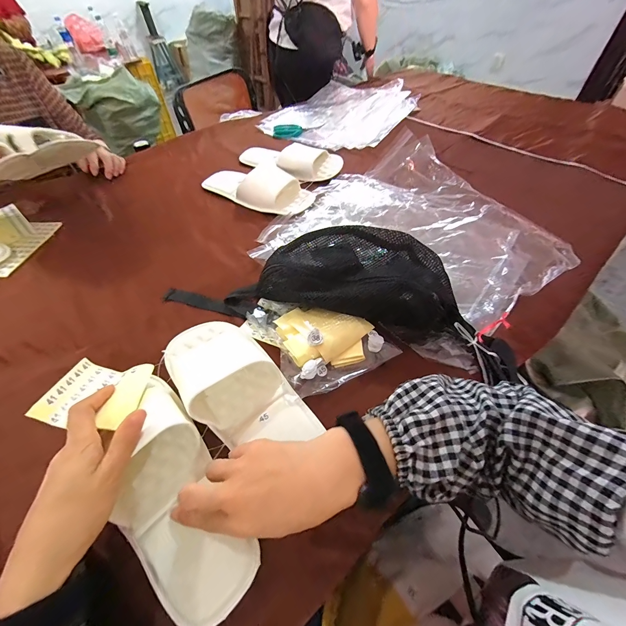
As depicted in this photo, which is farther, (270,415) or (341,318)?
(341,318)

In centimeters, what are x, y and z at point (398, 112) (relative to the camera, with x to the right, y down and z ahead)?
(25.7, -60.4, 87.3)

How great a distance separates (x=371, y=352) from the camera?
368 mm

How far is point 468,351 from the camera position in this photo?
14.70 inches

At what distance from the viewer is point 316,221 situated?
545 millimetres

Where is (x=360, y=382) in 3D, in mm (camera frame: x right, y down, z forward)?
(58, 85, 353)

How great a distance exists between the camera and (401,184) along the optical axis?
22.41 inches

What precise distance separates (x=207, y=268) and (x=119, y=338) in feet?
0.570

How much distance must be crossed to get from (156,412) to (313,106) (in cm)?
101.0

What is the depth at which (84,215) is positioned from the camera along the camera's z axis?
1.999 feet

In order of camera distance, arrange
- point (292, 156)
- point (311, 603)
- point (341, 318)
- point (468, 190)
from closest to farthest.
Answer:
1. point (311, 603)
2. point (341, 318)
3. point (468, 190)
4. point (292, 156)

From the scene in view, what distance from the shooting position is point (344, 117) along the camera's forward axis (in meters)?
0.851

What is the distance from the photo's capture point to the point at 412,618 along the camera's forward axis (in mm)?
296

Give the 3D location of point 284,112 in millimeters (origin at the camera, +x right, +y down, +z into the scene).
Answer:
(-91, -643, 927)

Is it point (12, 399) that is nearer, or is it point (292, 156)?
point (12, 399)

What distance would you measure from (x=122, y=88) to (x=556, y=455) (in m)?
2.420

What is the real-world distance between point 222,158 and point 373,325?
2.114 ft

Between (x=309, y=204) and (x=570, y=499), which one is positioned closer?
(x=570, y=499)

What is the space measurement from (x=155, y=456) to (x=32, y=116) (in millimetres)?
935

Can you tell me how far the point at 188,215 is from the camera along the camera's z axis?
590 mm

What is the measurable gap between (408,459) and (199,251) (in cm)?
46.3

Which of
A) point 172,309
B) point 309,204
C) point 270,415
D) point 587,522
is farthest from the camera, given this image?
point 309,204

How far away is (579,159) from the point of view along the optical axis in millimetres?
688
